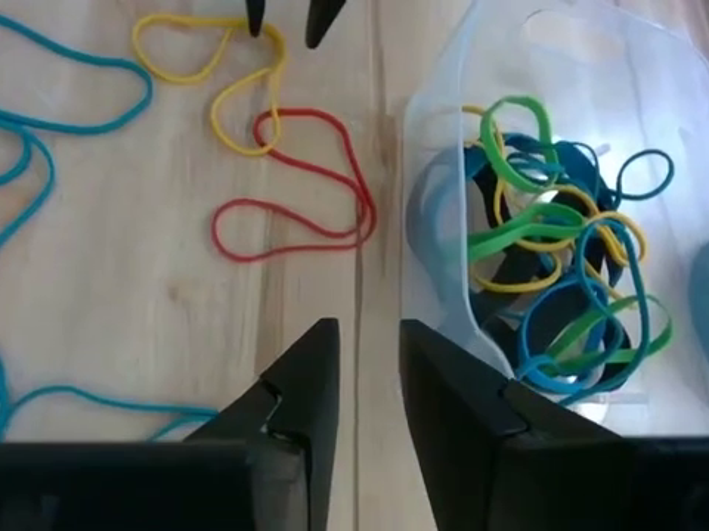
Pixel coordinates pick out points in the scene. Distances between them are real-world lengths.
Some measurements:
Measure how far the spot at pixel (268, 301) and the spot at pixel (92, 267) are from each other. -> ~6.9 cm
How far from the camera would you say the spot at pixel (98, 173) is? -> ~18.9 cm
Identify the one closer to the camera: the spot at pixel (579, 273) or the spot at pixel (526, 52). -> The spot at pixel (579, 273)
